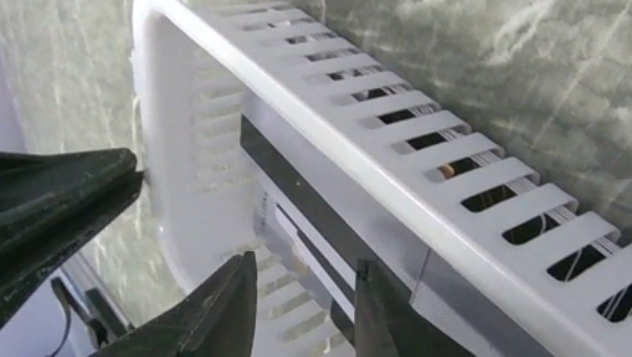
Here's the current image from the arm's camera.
what depth is the surface at (540,90) at
=> About 0.125 m.
Estimate the true distance between the surface at (540,90) and the surface at (140,224).
=> About 0.311 m apart.
Find the distance between the surface at (131,328) and the surface at (21,24).
=> I get 0.250 m.
